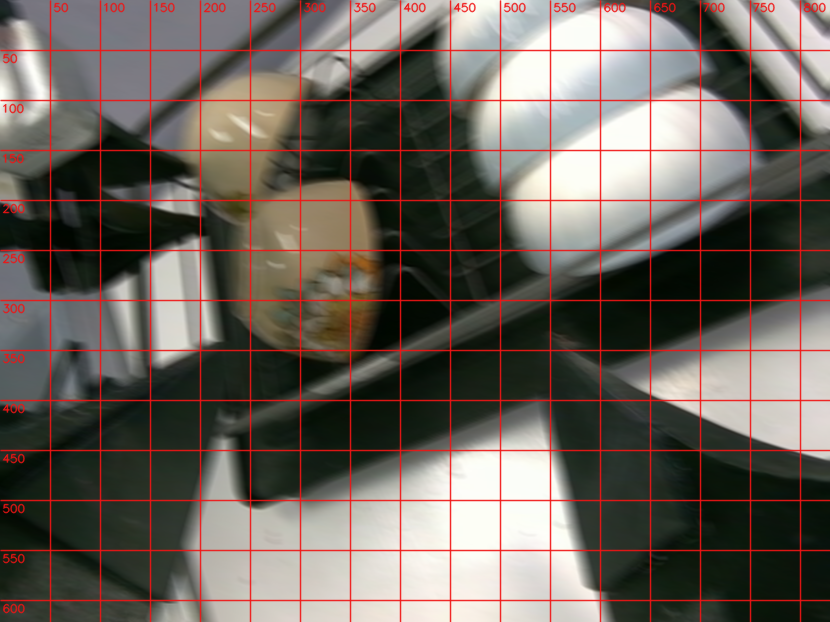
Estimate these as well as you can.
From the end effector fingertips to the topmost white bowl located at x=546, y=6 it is 0.199 m.
